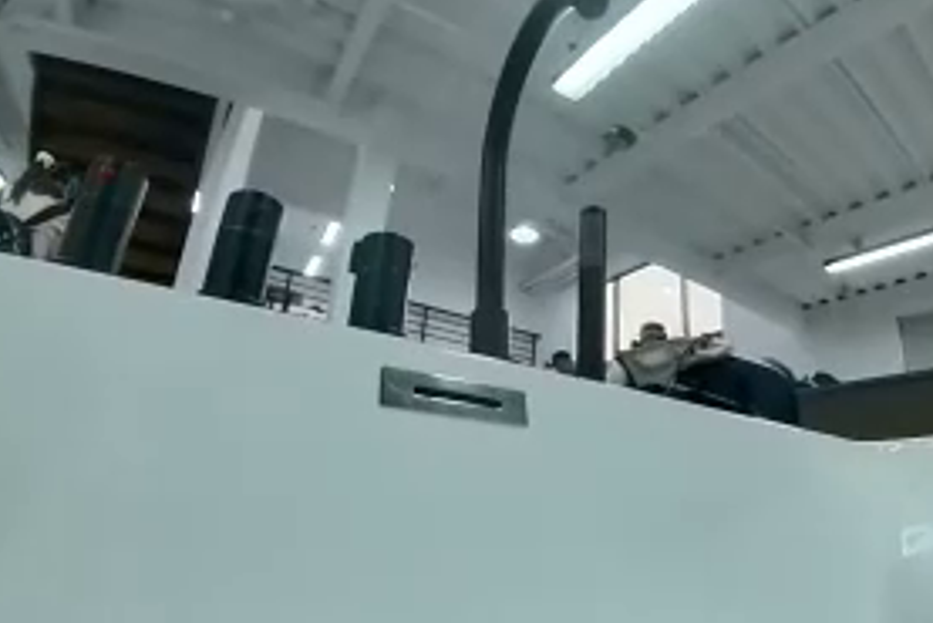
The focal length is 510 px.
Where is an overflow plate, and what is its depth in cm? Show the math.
Pixel: (453, 399)
Edges: (378, 385), (527, 410)
Size in pixels = √((527 − 378)² + (410 − 385)²) = 151 px
True size ≈ 11.2 cm
Distance from the camera = focal length × true size / size in pixels = 510 × 11.2 / 151 = 37.8 cm
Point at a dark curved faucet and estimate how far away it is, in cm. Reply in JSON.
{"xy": [496, 176], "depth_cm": 44.1}
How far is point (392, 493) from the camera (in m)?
0.317
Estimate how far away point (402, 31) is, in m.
2.486
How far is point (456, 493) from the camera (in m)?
0.341
